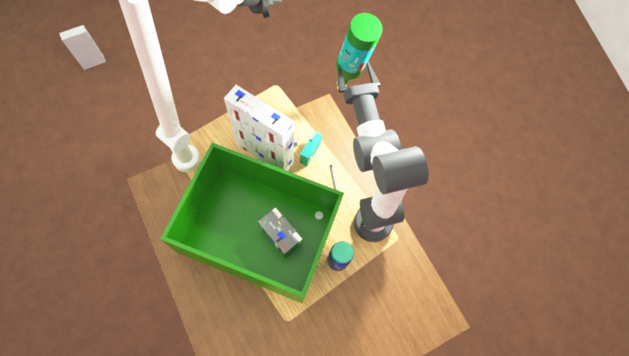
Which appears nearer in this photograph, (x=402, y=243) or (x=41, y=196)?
(x=402, y=243)

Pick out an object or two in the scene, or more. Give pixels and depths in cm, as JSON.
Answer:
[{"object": "box", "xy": [280, 233], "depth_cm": 122.1}, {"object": "jar", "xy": [340, 256], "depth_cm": 115.4}, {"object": "bottle", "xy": [358, 45], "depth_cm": 101.6}]

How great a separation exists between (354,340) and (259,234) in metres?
0.407

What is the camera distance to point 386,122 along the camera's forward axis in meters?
2.479

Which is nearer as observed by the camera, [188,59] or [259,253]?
[259,253]

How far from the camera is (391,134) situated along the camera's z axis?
1.066 meters

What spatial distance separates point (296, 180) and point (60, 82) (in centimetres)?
197.0

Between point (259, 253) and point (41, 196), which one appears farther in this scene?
point (41, 196)

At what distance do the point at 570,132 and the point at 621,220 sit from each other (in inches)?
21.99

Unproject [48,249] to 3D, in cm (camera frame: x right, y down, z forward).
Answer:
(-131.6, 35.4, 212.1)

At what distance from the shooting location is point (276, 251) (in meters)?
1.276

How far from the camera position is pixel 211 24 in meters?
2.666

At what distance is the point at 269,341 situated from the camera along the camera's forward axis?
1190 millimetres

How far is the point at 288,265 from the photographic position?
126.3 cm

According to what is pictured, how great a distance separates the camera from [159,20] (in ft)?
8.714

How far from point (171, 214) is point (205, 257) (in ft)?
0.899

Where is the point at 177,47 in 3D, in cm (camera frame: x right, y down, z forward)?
(-82.7, -79.1, 259.2)

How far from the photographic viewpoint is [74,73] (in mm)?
2490
